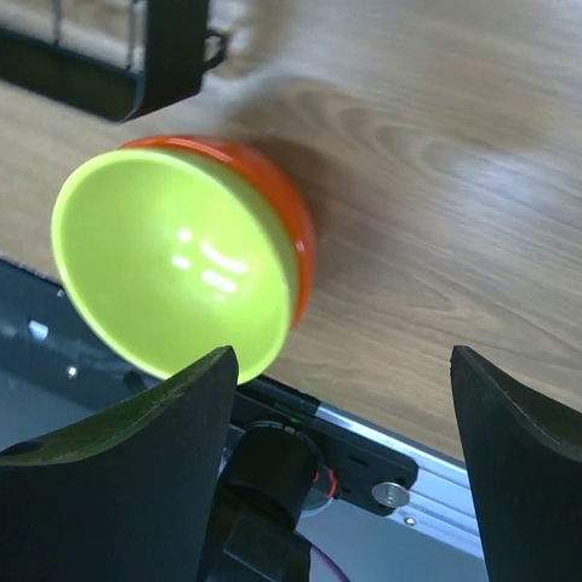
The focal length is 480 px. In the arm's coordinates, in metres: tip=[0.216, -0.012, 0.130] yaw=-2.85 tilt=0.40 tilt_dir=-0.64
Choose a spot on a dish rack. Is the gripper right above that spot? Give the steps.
Dish rack: pixel (27, 43)
Spot straight below the gripper: (403, 215)
Error right in the image ≈ -0.172 m
Error up in the image ≈ 0.082 m
Image right, in the arm's axes = (cos(yaw), sin(yaw)) = (cos(-2.85), sin(-2.85)) = (-0.958, -0.287)
Image up, in the arm's axes = (-sin(yaw), cos(yaw)) = (0.287, -0.958)
Move = error right × image right + error up × image up = -0.172 × (-0.958, -0.287) + 0.082 × (0.287, -0.958) = (0.188, -0.029) m
New position = tip + move = (0.216, -0.012) + (0.188, -0.029) = (0.404, -0.041) m
Distance to move = √(0.188² + (-0.029)²) = 0.190 m
Lined up (within 0.02 m)? 0.190 ≥ 0.02, so no
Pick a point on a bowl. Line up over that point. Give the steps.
Bowl: pixel (178, 267)
Spot straight below the gripper: (403, 215)
Error right in the image ≈ -0.110 m
Error up in the image ≈ -0.021 m
Image right, in the arm's axes = (cos(yaw), sin(yaw)) = (cos(-2.85), sin(-2.85)) = (-0.958, -0.287)
Image up, in the arm's axes = (-sin(yaw), cos(yaw)) = (0.287, -0.958)
Move = error right × image right + error up × image up = -0.110 × (-0.958, -0.287) + (-0.021) × (0.287, -0.958) = (0.099, 0.052) m
New position = tip + move = (0.216, -0.012) + (0.099, 0.052) = (0.315, 0.040) m
Distance to move = √(0.099² + 0.052²) = 0.112 m
Lined up to begin with (within 0.02 m)? 0.112 ≥ 0.02, so no
